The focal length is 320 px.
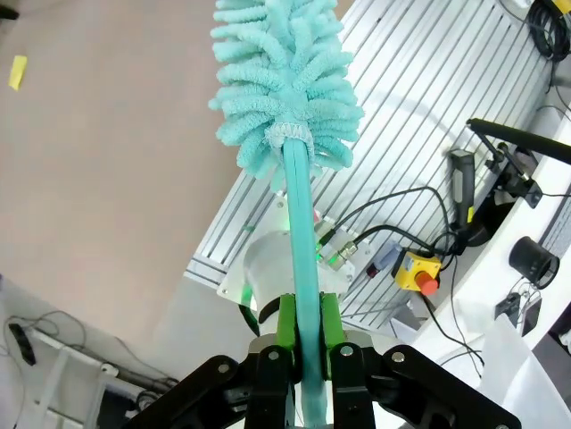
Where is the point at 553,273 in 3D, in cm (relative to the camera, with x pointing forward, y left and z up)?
(52.4, -56.8, -11.4)

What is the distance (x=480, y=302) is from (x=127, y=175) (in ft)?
2.409

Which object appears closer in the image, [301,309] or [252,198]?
[301,309]

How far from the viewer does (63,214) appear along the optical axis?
1.244 feet

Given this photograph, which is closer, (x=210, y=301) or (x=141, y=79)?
(x=141, y=79)

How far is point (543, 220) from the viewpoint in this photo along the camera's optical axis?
57.7 centimetres

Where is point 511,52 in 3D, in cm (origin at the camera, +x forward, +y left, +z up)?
(52.1, -48.7, 36.6)

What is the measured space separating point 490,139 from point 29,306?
214.9cm

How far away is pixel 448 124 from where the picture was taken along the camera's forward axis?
22.31 inches

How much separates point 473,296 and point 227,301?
114.2cm

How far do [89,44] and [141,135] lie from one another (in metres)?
0.140

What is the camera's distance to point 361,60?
0.497 metres

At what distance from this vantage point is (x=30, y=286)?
41.2 centimetres

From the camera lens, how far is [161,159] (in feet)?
1.239

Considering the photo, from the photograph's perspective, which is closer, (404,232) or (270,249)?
(270,249)

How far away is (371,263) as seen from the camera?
25.97 inches

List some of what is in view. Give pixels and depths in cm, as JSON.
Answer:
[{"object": "teal duster", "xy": [283, 80], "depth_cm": 12.8}]

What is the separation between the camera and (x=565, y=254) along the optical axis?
64.7 cm
